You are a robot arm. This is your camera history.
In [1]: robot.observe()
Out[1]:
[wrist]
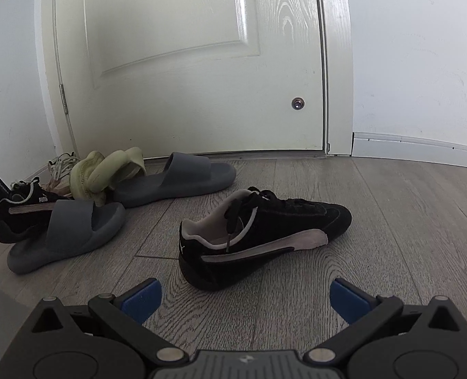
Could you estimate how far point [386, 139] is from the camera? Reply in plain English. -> Judging by eye, point [386, 139] is 56 cm from the camera.
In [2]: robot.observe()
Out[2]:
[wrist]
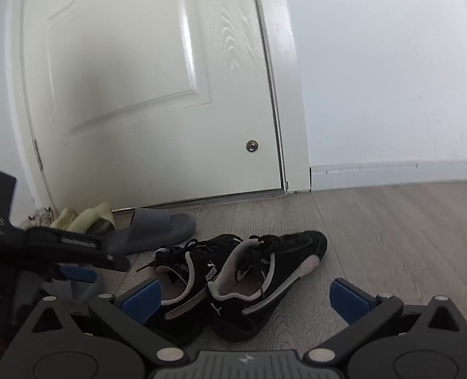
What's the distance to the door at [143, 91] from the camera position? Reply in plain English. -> The distance from the camera to the door at [143, 91] is 60 cm.
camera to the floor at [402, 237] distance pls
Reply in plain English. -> Measured from the camera, the floor at [402, 237] is 42 cm away.
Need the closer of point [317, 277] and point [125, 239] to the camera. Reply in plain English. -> Looking at point [317, 277] and point [125, 239], what sits nearer the lens is point [317, 277].
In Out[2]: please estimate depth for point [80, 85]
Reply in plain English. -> Measured from the camera, point [80, 85] is 60 cm away.
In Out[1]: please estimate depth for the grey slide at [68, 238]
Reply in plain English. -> Along the camera's viewing axis, the grey slide at [68, 238] is 36 cm out.
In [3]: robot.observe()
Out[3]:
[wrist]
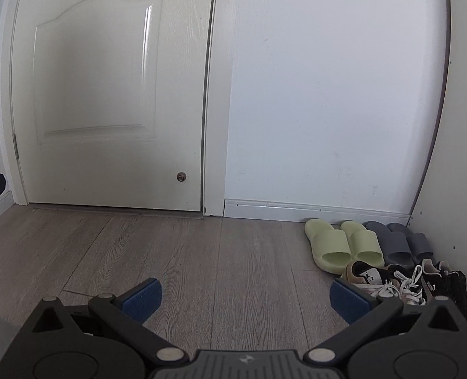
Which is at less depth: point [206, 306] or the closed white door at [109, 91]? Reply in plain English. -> Between point [206, 306] and the closed white door at [109, 91], the one that comes first in depth is point [206, 306].
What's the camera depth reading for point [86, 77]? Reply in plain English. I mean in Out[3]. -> The picture puts point [86, 77] at a depth of 67 cm.
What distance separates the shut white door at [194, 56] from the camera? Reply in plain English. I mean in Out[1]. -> The shut white door at [194, 56] appears at a camera distance of 56 cm.
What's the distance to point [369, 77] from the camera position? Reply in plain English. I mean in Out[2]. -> The distance between the lens and point [369, 77] is 52 cm.
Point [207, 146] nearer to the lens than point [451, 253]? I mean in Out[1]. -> No
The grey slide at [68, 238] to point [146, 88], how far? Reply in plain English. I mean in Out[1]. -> The straight-line distance between the grey slide at [68, 238] and point [146, 88] is 43 cm.
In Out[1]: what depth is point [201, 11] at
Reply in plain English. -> Relative to the camera, point [201, 11] sits at a depth of 50 cm.
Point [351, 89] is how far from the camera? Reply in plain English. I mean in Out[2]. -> The picture puts point [351, 89] at a depth of 54 cm.
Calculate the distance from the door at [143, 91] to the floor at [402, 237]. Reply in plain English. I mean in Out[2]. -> In the real scene, the door at [143, 91] and the floor at [402, 237] are separated by 70 cm, point to point.
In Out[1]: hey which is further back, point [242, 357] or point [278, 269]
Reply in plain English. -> Of point [242, 357] and point [278, 269], the more distant from the viewpoint is point [278, 269].
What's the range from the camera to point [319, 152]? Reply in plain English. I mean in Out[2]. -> The camera is separated from point [319, 152] by 61 cm.
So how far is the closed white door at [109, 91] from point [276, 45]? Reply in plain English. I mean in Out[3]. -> Going straight from the closed white door at [109, 91] to point [276, 45] covers 51 cm.
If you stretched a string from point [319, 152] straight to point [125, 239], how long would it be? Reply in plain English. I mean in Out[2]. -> Point [125, 239] lies at a distance from point [319, 152] of about 50 cm.
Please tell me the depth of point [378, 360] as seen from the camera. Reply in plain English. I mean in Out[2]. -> The estimated depth of point [378, 360] from the camera is 4 cm.
